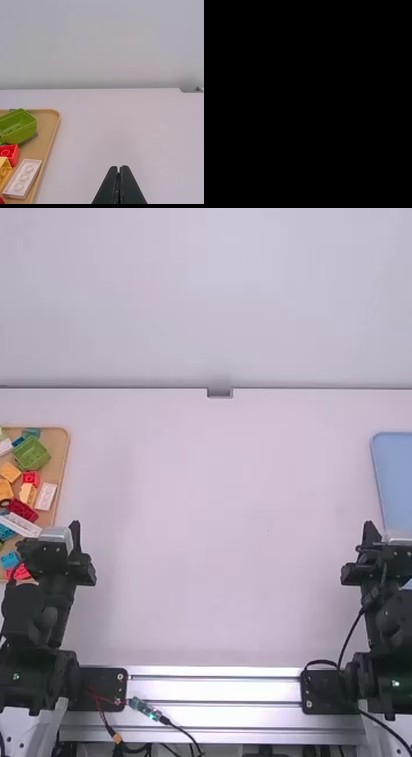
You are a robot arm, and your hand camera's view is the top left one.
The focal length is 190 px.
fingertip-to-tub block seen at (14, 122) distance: 35.7 centimeters
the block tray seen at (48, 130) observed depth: 39.8 centimeters
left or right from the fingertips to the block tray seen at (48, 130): left
